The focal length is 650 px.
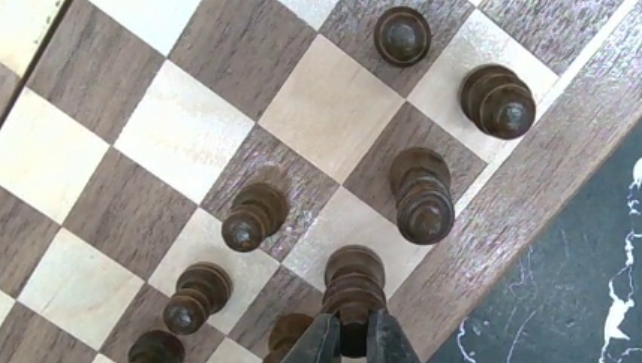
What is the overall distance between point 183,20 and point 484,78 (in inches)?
3.26

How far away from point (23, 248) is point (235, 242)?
78 mm

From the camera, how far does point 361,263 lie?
187 mm

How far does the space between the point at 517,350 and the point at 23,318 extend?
0.164 meters

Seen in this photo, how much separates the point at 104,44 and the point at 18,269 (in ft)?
0.247

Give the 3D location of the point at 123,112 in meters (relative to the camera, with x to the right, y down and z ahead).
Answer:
(-0.055, -0.019, 0.193)

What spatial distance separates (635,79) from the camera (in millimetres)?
174

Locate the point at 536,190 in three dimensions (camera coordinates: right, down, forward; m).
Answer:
(0.062, 0.003, 0.183)

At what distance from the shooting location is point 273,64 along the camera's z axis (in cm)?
18.5

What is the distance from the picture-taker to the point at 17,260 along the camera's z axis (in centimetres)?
20.7

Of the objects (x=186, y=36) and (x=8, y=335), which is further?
(x=8, y=335)

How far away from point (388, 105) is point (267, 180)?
0.041 metres

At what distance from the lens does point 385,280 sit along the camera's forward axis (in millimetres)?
194

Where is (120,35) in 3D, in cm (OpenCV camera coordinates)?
(-5.4, -3.9, 18.8)

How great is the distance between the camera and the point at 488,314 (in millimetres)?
218

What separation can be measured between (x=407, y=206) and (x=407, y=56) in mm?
36

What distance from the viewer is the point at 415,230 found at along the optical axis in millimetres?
142

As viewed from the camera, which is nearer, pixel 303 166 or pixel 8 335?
pixel 303 166

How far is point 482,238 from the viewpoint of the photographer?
0.188 m

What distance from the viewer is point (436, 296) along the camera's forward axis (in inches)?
7.61
